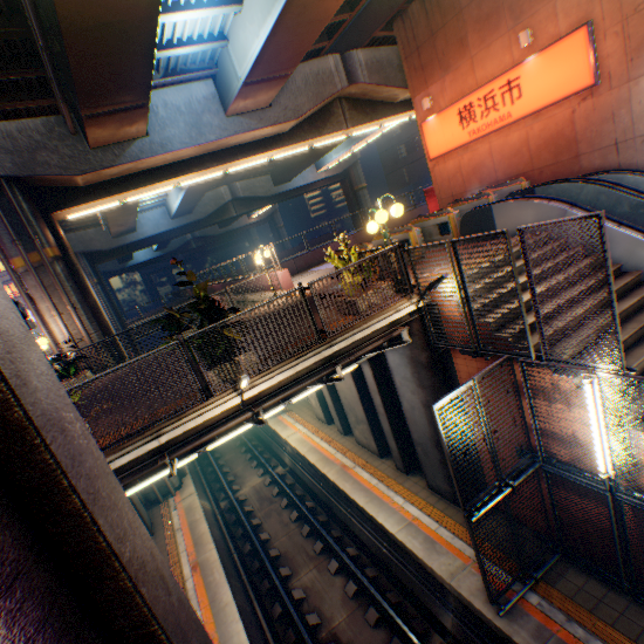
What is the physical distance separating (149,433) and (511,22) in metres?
16.3

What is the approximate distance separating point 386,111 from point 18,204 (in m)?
18.0

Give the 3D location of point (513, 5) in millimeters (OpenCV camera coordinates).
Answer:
(6053, -10033, 12879)

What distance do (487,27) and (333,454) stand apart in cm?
1628

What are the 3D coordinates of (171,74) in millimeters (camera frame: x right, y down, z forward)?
(-5575, -9049, 14045)

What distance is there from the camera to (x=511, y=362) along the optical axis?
745 centimetres

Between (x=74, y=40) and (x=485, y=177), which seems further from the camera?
(x=485, y=177)

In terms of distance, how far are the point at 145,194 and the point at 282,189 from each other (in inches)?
998

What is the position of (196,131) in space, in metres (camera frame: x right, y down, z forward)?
(-5.11, -7.59, 15.29)

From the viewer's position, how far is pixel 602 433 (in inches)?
245

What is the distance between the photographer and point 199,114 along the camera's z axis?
15.3m

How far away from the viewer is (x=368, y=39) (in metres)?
18.2

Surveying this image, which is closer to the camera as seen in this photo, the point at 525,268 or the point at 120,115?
the point at 525,268

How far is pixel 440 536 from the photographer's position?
9.67 metres

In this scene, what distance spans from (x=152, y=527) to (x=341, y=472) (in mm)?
7719

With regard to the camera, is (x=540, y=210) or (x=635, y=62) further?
(x=635, y=62)

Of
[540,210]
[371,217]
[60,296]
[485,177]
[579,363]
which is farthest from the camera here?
[371,217]

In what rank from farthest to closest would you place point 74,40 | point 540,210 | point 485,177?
point 485,177 → point 540,210 → point 74,40

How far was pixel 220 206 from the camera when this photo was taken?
37.3 metres

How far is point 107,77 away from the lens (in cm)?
1000

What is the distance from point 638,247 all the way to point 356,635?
11.3 meters

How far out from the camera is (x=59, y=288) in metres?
13.5

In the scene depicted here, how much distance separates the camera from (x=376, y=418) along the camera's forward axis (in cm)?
1335
